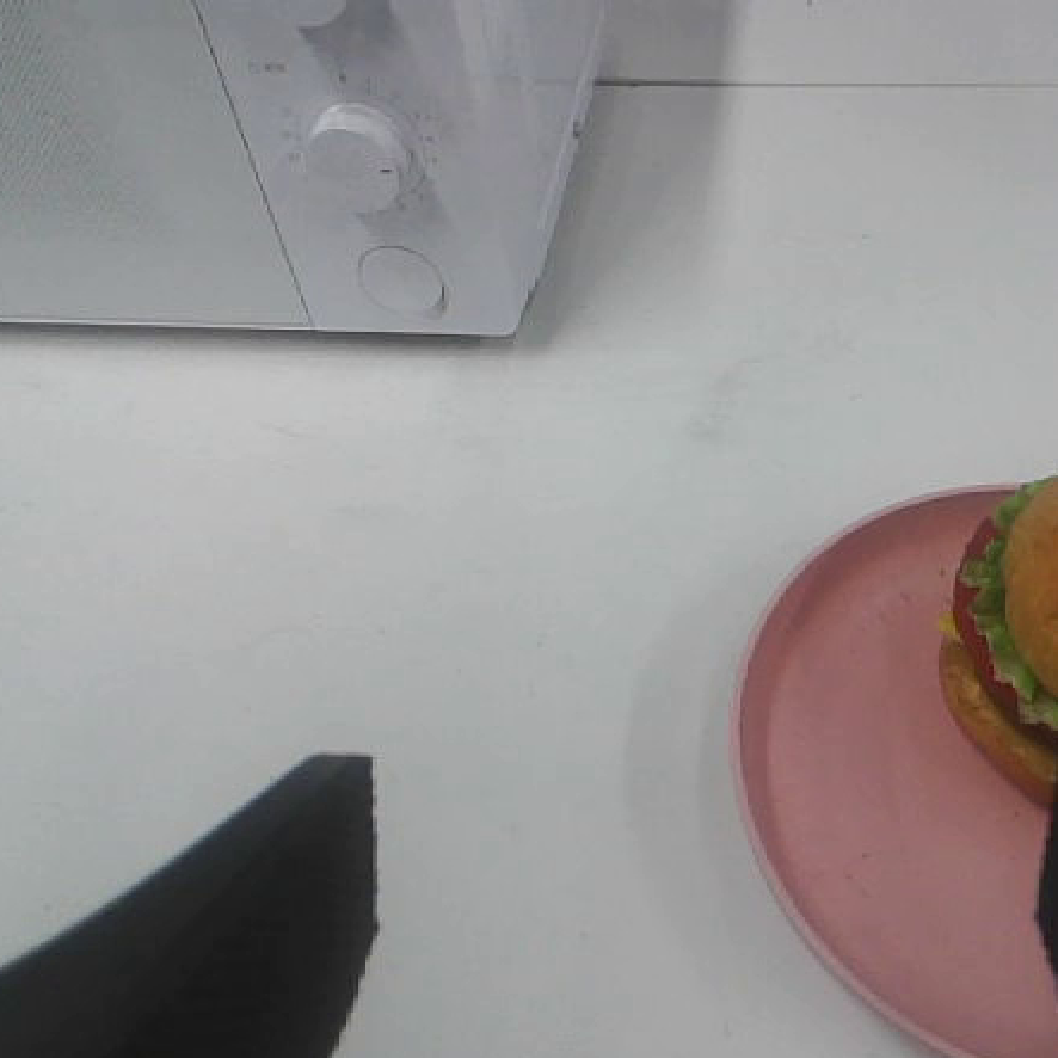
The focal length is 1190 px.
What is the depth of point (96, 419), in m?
0.522
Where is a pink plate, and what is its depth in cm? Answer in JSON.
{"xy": [896, 849], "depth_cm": 37.8}
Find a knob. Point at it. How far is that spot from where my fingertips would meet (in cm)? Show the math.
Where the fingertips would meet: pixel (712, 835), depth ≈ 12.0 cm
Knob: pixel (357, 144), depth ≈ 44.0 cm
Ahead = object depth − fingertip depth = 44.0 − 12.0 = 32.0 cm
Right of the fingertips ≈ -13.0 cm
Down from the fingertips ≈ -17.1 cm
Straight-line distance = √(ahead² + right² + down²) = √(32.0² + (-13.0)² + (-17.1)²) = 38.5 cm
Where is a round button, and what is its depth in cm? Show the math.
Location: (400, 275)
Opposite edges: (360, 270), (446, 291)
Span in pixels = √((446 − 360)² + (291 − 270)²) = 89 px
True span ≈ 3.6 cm
Depth = focal length × true span / span in pixels = 1190 × 3.6 / 89 = 48.1 cm
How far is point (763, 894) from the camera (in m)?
0.372
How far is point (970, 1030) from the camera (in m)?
0.340
